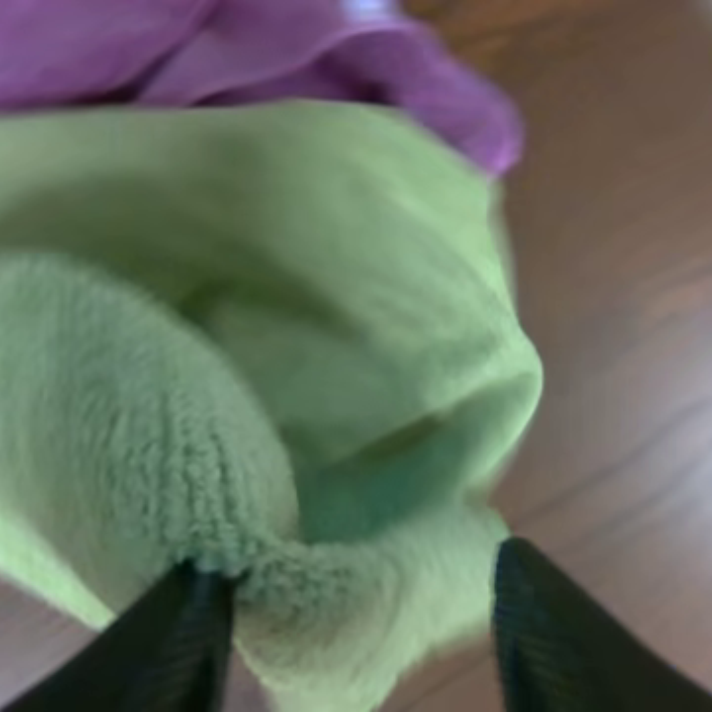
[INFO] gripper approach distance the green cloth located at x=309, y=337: 18 centimetres
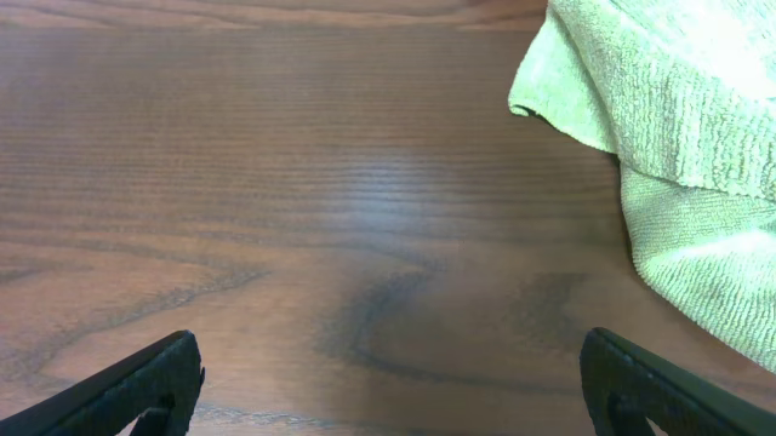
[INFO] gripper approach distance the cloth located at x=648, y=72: 12 centimetres
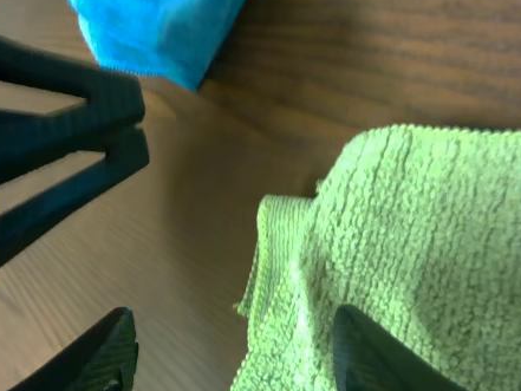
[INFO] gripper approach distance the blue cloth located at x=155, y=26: 19 centimetres
